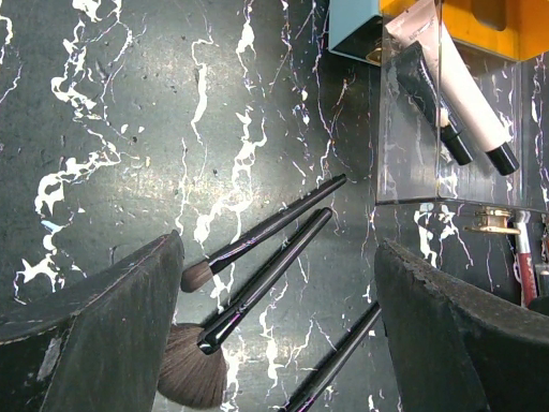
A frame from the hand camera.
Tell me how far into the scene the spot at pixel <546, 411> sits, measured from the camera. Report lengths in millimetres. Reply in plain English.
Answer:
The depth of the spot at pixel <546, 411> is 56 mm.
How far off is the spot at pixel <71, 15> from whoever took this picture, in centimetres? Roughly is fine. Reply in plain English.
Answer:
The spot at pixel <71, 15> sits 29 cm from the camera.
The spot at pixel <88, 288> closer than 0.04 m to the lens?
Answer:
no
